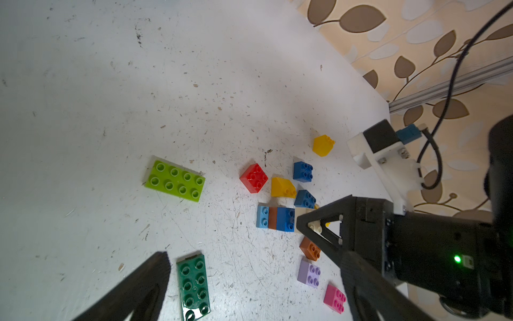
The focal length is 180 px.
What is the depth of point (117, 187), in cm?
19.3
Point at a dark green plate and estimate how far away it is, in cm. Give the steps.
Position in the image: (193, 286)
Endpoints: (179, 289), (207, 285)
Size in pixels = √((207 - 179)² + (289 - 285)²) = 28 px
True size ≈ 3.2 cm
Distance from the camera = focal length × true size / size in pixels = 180 × 3.2 / 28 = 20.6 cm
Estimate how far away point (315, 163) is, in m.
0.394
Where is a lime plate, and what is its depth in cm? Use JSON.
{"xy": [175, 180], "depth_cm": 21.7}
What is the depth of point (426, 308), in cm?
55.5
